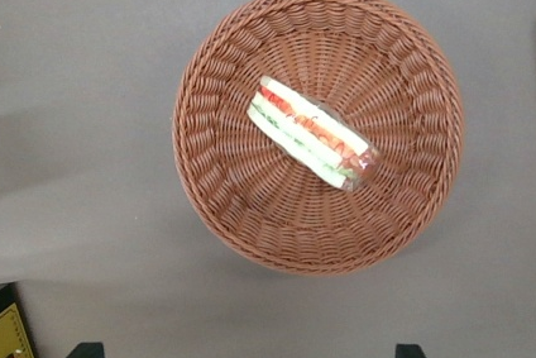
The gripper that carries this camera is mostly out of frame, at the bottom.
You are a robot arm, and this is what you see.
Looking at the image, is the sandwich seen at 311,132 situated on the gripper's left or right?

right

Lateral shift needed to align the end effector with the round reddish-brown basket seen at 225,175?

left: 5.8 cm

Up or down, in the image from the gripper's camera, to point the fingers at the sandwich seen at 311,132?

up

